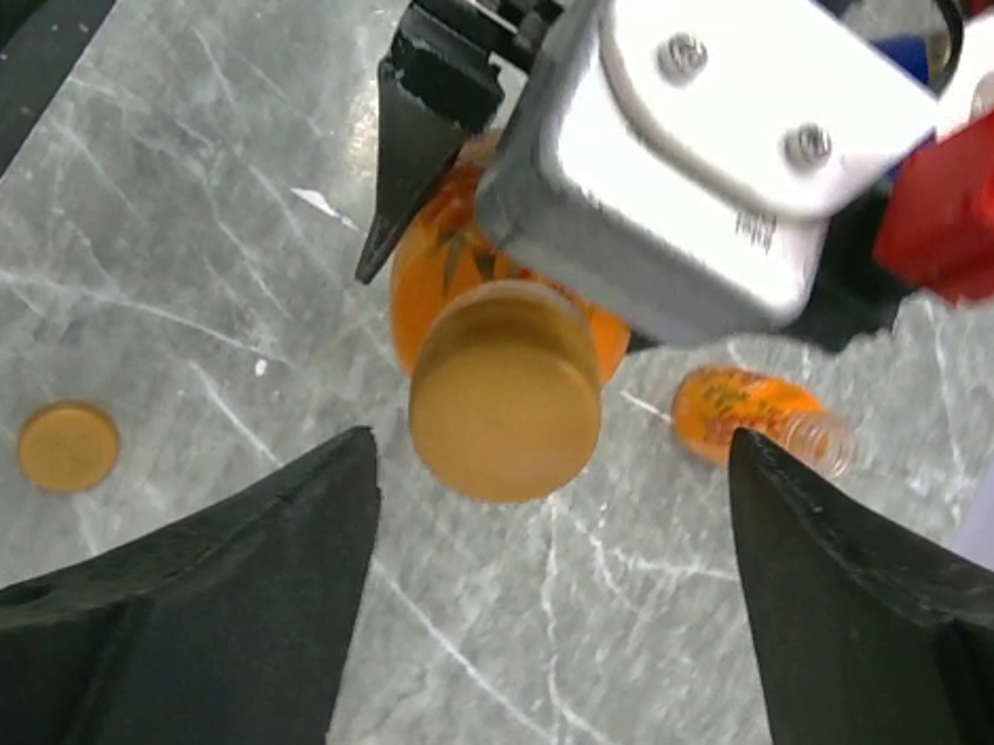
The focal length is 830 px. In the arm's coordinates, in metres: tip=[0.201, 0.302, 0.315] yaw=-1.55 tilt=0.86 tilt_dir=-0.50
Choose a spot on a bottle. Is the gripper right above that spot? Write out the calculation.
Bottle: at (510, 360)
Spot straight below the gripper: (504, 424)
Error right in the image ~ 0.000 m
Error up in the image ~ 0.014 m
Image right, in the arm's axes = (cos(yaw), sin(yaw)) = (cos(-1.55), sin(-1.55)) = (0.021, -1.000)
Image up, in the arm's axes = (-sin(yaw), cos(yaw)) = (1.000, 0.021)
Move = error right * image right + error up * image up = 0.000 * (0.021, -1.000) + 0.014 * (1.000, 0.021) = (0.014, 0.000) m
Goal = tip + move = (0.201, 0.302) + (0.014, 0.000) = (0.215, 0.302) m
Distance to move = sqrt(0.014**2 + 0.000**2) = 0.014 m
Lined up (within 0.02 m)? 0.014 < 0.02, so yes
